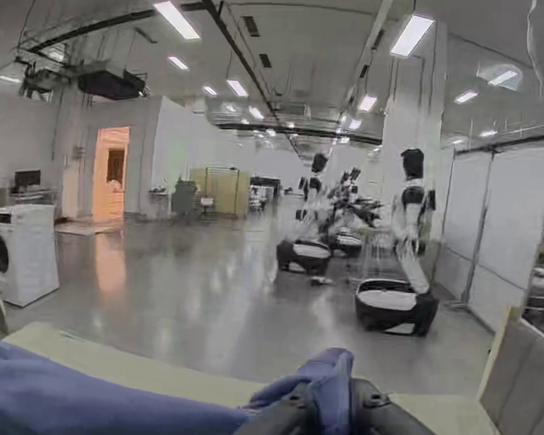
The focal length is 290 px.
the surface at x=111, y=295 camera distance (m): 2.7
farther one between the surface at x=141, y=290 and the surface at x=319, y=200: surface at x=319, y=200
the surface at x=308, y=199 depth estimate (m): 3.7
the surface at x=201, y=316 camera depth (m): 2.4
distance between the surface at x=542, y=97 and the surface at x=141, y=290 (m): 9.6
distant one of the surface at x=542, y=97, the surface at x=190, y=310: surface at x=542, y=97
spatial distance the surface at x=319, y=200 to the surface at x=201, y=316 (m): 2.0
